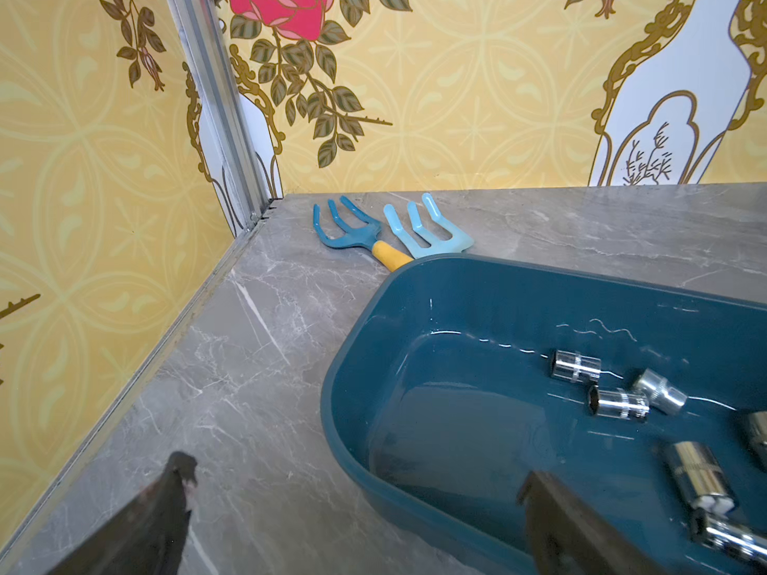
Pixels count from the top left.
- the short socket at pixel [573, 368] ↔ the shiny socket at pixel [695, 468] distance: 3 in
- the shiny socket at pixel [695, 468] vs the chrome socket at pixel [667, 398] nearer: The shiny socket
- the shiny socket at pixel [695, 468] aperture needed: 1 in
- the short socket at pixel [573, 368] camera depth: 9 in
